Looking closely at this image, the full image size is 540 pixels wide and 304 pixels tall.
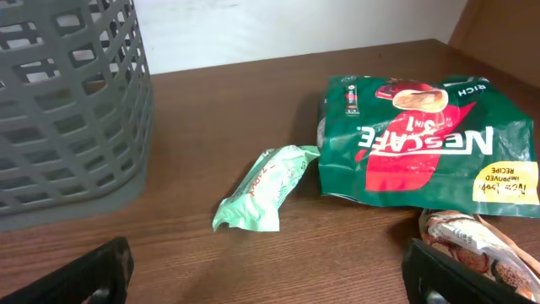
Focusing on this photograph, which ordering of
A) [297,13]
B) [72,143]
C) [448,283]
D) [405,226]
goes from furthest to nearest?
[297,13] → [405,226] → [72,143] → [448,283]

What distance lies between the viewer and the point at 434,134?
26.5 cm

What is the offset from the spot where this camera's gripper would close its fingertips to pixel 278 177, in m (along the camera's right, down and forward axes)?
(0.010, -0.009, 0.169)

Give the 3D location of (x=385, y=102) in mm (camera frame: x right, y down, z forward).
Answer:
(130, -53, 302)

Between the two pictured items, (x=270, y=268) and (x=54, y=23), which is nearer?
(x=54, y=23)

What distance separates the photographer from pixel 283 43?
0.597 meters

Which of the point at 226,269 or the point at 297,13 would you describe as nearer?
the point at 226,269

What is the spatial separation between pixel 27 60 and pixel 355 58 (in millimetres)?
555

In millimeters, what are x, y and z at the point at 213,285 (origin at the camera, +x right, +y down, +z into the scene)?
(-46, 116, 234)

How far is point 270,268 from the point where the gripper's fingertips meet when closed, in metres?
0.165

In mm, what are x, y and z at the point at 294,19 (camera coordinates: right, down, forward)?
(57, -273, 569)

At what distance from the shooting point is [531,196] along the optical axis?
0.225 metres

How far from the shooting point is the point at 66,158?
243 millimetres

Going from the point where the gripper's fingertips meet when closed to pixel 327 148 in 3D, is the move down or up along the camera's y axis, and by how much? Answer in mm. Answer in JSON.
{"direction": "up", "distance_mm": 38}

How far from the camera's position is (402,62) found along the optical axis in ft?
1.863

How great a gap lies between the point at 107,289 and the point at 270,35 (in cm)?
57.7

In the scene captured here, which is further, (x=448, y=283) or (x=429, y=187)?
(x=429, y=187)

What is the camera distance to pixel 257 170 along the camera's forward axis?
0.275 meters

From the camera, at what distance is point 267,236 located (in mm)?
269

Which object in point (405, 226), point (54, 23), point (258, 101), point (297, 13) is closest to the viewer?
point (54, 23)

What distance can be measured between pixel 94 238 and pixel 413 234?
0.317m

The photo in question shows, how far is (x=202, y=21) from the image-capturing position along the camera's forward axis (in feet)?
1.758

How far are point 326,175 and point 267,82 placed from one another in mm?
295

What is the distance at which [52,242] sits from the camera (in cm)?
27.5

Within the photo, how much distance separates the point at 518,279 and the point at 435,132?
5.53 inches

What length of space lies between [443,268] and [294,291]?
178mm

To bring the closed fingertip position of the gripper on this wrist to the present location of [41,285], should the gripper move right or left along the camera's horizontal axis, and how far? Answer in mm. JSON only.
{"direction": "left", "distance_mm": 51}
